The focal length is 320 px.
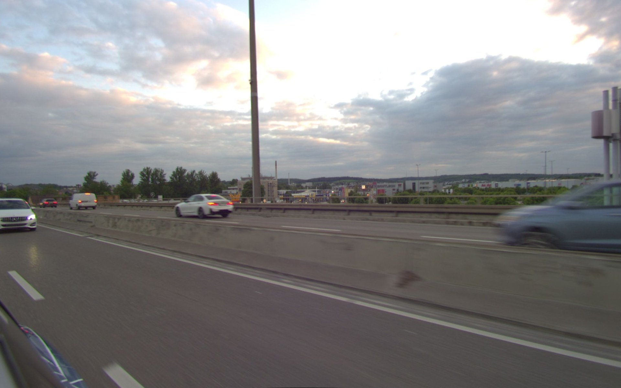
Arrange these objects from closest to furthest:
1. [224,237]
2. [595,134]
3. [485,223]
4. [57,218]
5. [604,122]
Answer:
[224,237]
[485,223]
[57,218]
[604,122]
[595,134]

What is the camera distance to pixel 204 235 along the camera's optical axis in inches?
359

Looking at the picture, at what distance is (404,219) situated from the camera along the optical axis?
14495 millimetres

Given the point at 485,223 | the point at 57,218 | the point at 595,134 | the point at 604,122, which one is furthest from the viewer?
the point at 595,134

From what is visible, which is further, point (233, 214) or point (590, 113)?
point (590, 113)

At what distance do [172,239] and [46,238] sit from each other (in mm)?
6071

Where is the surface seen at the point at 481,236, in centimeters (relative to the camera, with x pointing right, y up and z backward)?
(507, -124, -932)

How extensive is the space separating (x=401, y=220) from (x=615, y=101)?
5379cm

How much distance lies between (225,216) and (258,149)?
12766 millimetres

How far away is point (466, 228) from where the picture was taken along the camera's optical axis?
38.6ft

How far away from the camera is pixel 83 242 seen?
439 inches

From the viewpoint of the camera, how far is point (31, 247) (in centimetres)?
1013

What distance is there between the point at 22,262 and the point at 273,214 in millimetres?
13337

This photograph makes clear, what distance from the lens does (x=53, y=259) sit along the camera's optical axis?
797 centimetres

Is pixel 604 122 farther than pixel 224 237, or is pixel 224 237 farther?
pixel 604 122

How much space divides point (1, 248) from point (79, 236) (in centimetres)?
286

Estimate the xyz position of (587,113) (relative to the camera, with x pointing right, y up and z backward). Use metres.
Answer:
(43.59, 11.91, -49.92)

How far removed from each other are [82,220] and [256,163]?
50.4ft

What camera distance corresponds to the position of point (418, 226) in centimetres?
1279

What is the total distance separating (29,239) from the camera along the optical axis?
12226 millimetres

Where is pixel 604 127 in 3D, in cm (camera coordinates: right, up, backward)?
(4305, 908, -4644)

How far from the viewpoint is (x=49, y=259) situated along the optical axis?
808 cm
